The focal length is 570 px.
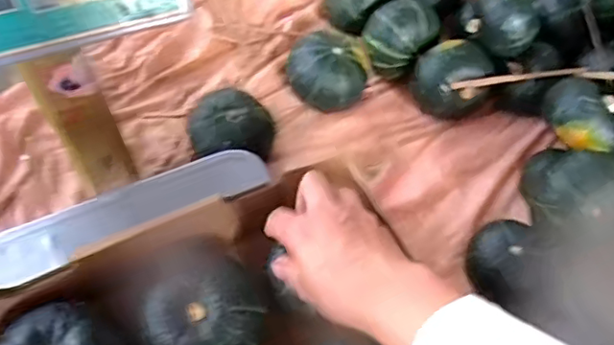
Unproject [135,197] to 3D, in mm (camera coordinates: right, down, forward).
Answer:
(-167, 25, 563)

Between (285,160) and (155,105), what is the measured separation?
17.1 cm

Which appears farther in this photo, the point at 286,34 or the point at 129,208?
the point at 286,34

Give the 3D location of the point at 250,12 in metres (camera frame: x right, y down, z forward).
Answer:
(-0.071, -0.203, 0.736)

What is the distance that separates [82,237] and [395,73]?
39.5cm

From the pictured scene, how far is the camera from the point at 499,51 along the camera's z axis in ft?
2.11

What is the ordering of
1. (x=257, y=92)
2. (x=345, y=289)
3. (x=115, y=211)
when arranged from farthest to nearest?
1. (x=257, y=92)
2. (x=115, y=211)
3. (x=345, y=289)

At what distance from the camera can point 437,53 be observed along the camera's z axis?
0.65m

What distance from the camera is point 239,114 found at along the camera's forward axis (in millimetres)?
623

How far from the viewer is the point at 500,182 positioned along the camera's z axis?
65.3cm

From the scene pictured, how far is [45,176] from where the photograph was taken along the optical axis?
2.095 feet

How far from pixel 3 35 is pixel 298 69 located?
0.33 metres

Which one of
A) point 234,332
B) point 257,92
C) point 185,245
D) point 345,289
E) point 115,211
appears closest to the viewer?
point 345,289

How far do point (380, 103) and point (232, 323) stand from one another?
36.4cm

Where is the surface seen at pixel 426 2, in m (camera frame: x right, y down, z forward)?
(0.151, -0.215, 0.727)

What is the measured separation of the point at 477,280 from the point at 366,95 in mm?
254

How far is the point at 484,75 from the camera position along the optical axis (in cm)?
63.5

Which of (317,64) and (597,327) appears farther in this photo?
(317,64)

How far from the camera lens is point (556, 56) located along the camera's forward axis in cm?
67.0

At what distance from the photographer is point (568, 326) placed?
539 mm

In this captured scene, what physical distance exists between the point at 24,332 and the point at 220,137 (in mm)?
280

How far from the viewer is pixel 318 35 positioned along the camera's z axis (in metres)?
0.67
